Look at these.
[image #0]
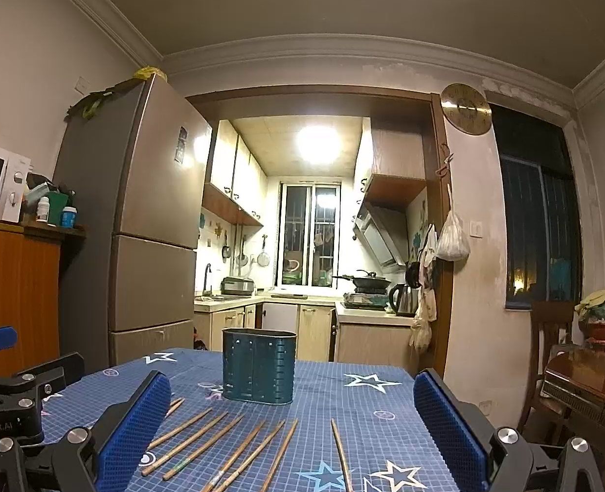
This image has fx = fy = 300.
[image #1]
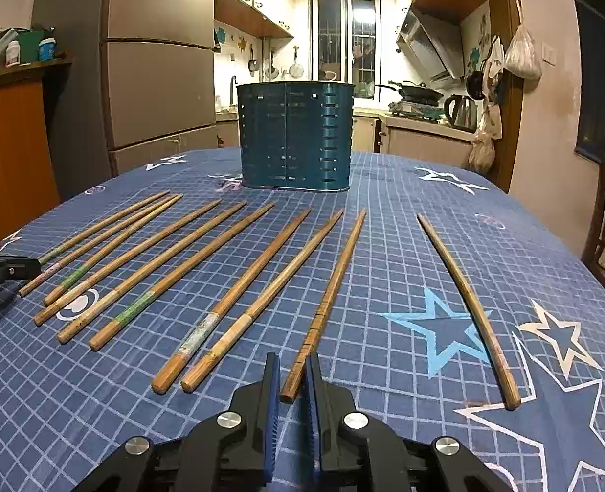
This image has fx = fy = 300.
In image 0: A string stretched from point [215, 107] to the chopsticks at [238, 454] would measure 2.0 metres.
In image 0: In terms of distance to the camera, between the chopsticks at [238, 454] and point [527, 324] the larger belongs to point [527, 324].
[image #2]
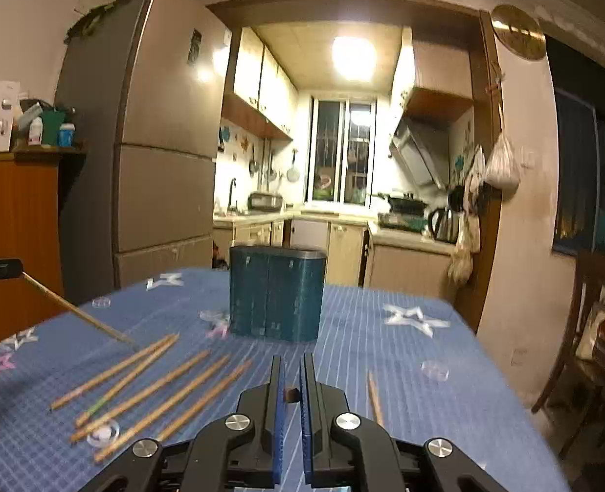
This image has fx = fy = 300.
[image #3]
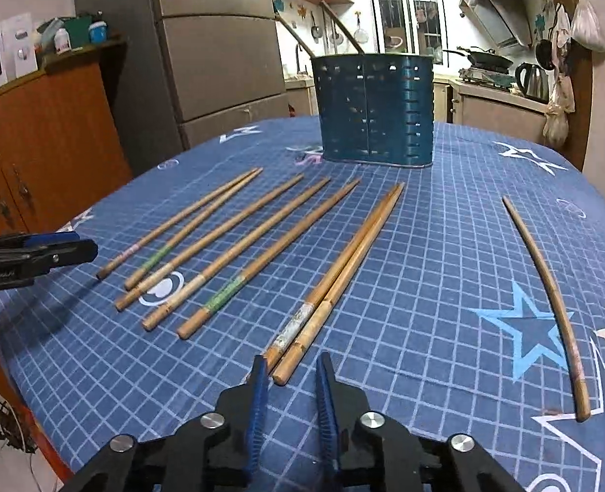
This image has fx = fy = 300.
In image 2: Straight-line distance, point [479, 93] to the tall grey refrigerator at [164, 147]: 1.5 metres.
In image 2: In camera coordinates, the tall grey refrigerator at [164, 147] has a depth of 0.9 metres.
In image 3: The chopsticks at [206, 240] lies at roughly 0.2 metres from the camera.
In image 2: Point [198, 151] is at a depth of 1.1 metres.
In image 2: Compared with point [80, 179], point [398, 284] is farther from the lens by 0.7 metres.
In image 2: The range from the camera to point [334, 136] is 3.5 metres.
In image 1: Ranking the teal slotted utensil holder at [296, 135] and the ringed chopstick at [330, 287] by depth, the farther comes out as the teal slotted utensil holder.
